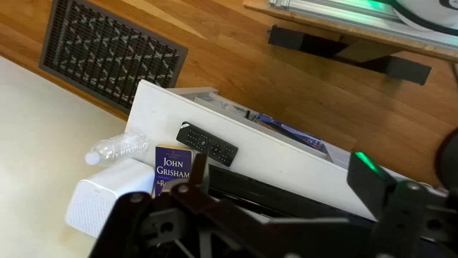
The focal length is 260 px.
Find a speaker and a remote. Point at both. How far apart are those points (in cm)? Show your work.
Speaker: at (127, 177), depth ~ 65.8 cm
Remote: at (220, 151), depth ~ 68.0 cm
Gap in the image plane ~ 23.9 cm
Depth gap = 68.0 - 65.8 = 2.2 cm
Total distance = sqrt(gap in the image plane**2 + depth gap**2) = sqrt(23.9**2 + 2.2**2) = 24.0 cm
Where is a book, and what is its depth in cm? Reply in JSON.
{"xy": [174, 157], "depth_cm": 70.9}
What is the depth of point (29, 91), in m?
1.371
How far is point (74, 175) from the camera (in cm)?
95.7
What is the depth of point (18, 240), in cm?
66.3
